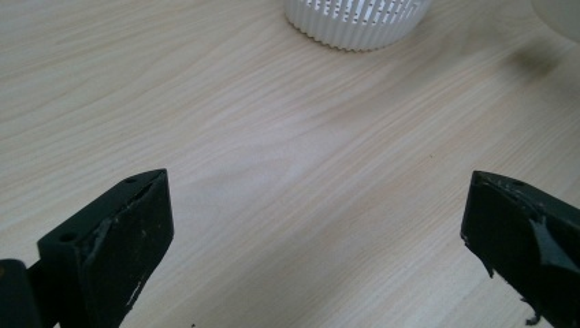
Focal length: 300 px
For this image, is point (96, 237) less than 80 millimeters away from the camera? yes
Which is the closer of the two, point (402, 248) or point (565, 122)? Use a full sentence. In the depth comparison of point (402, 248) and point (565, 122), the closer one is point (402, 248).
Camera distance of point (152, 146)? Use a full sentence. The camera sees point (152, 146) at a depth of 202 millimeters.
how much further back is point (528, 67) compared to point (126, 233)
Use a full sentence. From the viewpoint, point (528, 67) is farther than point (126, 233) by approximately 211 millimeters.
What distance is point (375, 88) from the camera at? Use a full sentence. Point (375, 88) lies at roughly 247 millimeters from the camera.
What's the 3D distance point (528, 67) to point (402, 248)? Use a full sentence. The straight-line distance between point (528, 67) and point (402, 248) is 230 millimeters.
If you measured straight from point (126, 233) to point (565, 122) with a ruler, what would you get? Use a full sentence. A straight line from point (126, 233) to point (565, 122) would be 332 millimeters long.
